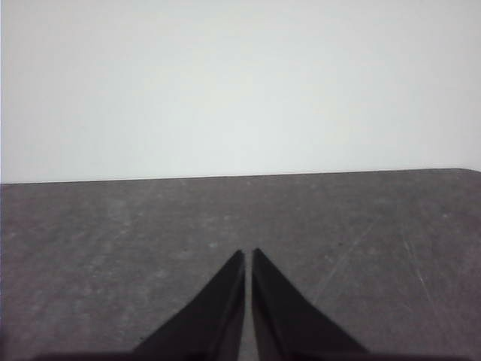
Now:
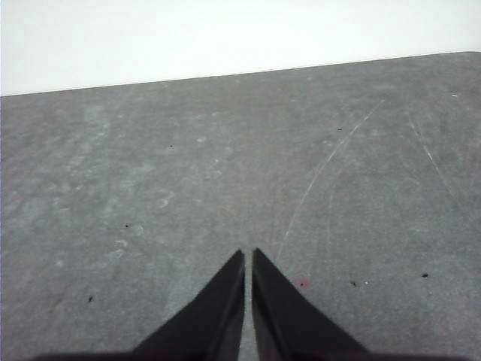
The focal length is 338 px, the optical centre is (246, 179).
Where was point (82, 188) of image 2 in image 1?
[102, 291]
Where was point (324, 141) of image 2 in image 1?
[325, 256]
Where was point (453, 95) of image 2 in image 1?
[444, 215]
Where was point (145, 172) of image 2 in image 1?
[160, 278]
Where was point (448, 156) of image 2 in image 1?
[438, 282]
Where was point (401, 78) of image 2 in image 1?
[397, 193]
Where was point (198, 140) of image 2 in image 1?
[211, 245]
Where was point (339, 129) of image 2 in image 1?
[339, 244]
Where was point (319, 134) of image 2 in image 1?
[321, 249]
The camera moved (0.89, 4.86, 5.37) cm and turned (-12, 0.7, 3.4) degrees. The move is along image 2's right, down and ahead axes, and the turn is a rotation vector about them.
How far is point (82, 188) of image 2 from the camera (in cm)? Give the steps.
Same point in image 1: (102, 291)
Lens distortion: small
Corrected for the turn = (102, 291) rotated by (12, -0.7, -3.4) degrees = (109, 225)
Disparity in y = 225 − 188 = 37 px
Pixels from centre = 225 − 179 = 46 px
Depth = (focal length × move down − pixels from centre × move ahead) ÷ disparity = (338 × 4.86 − 46 × 5.37) ÷ 37 = (1642.68 − 247.02) ÷ 37 = 1395.66 ÷ 37 = 37.7 cm
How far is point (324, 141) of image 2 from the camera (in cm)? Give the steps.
Same point in image 1: (325, 256)
Lens distortion: small
Corrected for the turn = (325, 256) rotated by (12, -0.7, -3.4) degrees = (321, 179)
Disparity in y = 179 − 141 = 38 px
Pixels from centre = 179 − 179 = 0 px
Depth = (focal length × move down − pixels from centre × move ahead) ÷ disparity = (338 × 4.86 − 0 × 5.37) ÷ 38 = (1642.68 − 0) ÷ 38 = 1642.68 ÷ 38 = 43.2 cm
